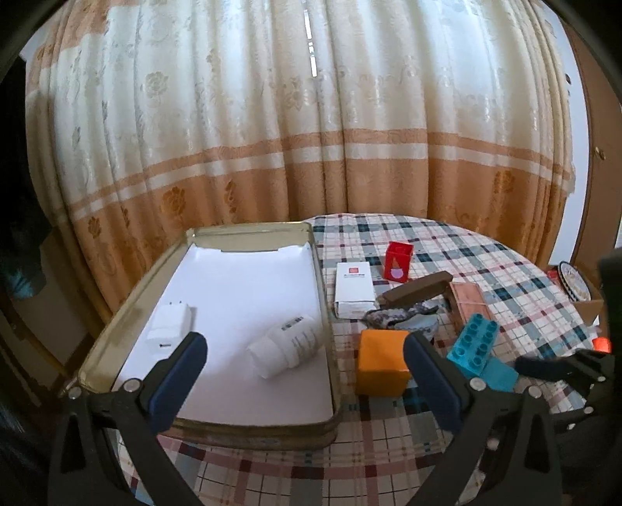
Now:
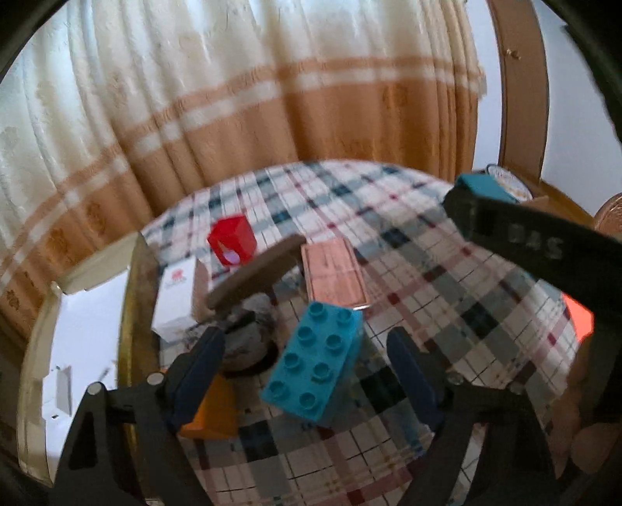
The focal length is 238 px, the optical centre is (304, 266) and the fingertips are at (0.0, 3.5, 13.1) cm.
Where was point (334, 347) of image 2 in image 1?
[489, 338]
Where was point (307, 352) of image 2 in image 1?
[474, 337]
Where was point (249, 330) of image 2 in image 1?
[433, 317]
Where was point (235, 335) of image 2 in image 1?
[417, 319]
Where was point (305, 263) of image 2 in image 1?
[454, 292]
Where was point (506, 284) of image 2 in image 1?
[564, 337]
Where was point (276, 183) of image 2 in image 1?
[417, 230]
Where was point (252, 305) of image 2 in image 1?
[431, 305]
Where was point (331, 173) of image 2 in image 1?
[459, 236]
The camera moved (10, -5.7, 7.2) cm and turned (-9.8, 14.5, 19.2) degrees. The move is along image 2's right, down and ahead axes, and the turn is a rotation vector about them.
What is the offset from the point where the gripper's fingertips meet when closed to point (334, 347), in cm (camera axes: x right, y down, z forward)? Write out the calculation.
Match in image 1: (489, 338)
Lens distortion: large, but it mostly cancels out here
With the camera's turn undone = (489, 338) rotated by (9.8, -14.5, -19.2) degrees = (410, 244)
Parallax in y = 244 - 347 = -103 px
Pixels from centre = 244 - 266 = -22 px
Depth = (focal length · move down - pixels from centre · move ahead) / parallax = (238 · (-5.7) - (-22) · 7.2) / (-103) = (-1356.6 - (-158.4)) / (-103) = -1198.2 / (-103) = 11.6 cm
Right of the camera = (x - centre x) · depth / focal length = (334 - 304) · 11.6 / 238 = 1.5 cm
Down from the camera = (y - centre y) · depth / focal length = (347 - 266) · 11.6 / 238 = 3.9 cm
From the fingertips = (right, down, depth) - fingertips = (1.5, 3.9, 11.6) - (0.0, 3.5, 13.1) = (1.5, 0.4, -1.5) cm
Is that point where the fingertips would close? yes
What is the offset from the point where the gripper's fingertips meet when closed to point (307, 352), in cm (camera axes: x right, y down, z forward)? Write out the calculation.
Match in image 1: (474, 337)
Lens distortion: large, but it mostly cancels out here
With the camera's turn undone = (474, 337) rotated by (9.8, -14.5, -19.2) degrees = (400, 247)
Parallax in y = 247 - 352 = -105 px
Pixels from centre = 247 - 266 = -19 px
Depth = (focal length · move down - pixels from centre · move ahead) / parallax = (238 · (-5.7) - (-19) · 7.2) / (-105) = (-1356.6 - (-136.8)) / (-105) = -1219.8 / (-105) = 11.6 cm
Right of the camera ≈ 0.2 cm
Down from the camera ≈ 4.4 cm
From the fingertips = (right, down, depth) - fingertips = (0.2, 4.4, 11.6) - (0.0, 3.5, 13.1) = (0.2, 0.9, -1.5) cm
Is that point where the fingertips would close? yes
